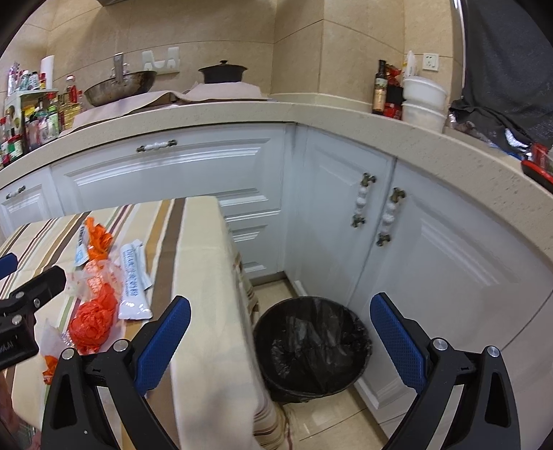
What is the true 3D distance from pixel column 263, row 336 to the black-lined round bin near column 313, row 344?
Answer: About 13.1 cm
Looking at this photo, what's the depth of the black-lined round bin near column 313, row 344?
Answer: About 50.5 cm
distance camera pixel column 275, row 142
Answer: About 66.1 cm
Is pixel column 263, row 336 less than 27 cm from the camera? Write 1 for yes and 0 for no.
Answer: 0
